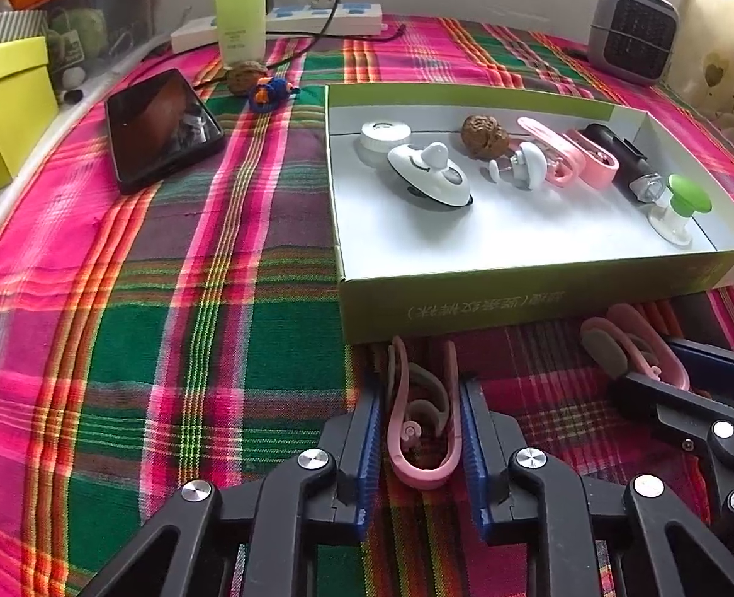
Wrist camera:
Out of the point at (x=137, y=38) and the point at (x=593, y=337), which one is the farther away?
The point at (x=137, y=38) sits farther back.
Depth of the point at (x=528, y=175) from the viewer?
Its depth is about 18.1 centimeters.
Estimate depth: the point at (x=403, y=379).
The depth is 12.2 centimeters.
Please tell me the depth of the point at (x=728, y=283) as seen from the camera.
Somewhere near 15.2 centimeters.
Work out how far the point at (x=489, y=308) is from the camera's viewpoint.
About 13.0 centimeters from the camera.
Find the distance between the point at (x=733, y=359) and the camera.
The point at (x=733, y=359) sits about 9.2 centimeters away.
